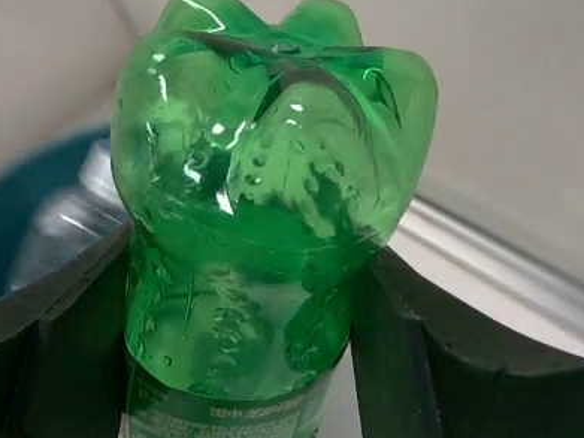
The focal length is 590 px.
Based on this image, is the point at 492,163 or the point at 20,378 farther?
the point at 492,163

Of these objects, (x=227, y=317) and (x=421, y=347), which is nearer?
(x=421, y=347)

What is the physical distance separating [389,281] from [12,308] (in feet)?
0.203

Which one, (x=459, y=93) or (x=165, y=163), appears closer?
(x=165, y=163)

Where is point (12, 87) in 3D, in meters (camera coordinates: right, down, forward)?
(-0.387, -0.182, 0.780)

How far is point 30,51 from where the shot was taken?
0.773m

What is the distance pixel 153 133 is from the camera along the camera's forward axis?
104 millimetres

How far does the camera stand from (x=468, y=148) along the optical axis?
54.4 cm

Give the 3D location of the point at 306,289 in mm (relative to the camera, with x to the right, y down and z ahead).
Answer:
(3, 13, 115)

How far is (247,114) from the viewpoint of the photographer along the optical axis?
101 mm

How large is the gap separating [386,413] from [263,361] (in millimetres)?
30

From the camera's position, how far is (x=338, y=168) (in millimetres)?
105

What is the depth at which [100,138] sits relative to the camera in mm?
422

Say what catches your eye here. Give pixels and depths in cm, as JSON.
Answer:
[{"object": "green bottle", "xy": [262, 239], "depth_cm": 10.4}]

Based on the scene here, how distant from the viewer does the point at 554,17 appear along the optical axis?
1.243 ft

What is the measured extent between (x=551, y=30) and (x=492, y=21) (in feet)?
0.143

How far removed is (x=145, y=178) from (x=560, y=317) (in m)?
0.553

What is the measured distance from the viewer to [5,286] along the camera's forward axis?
17.18 inches
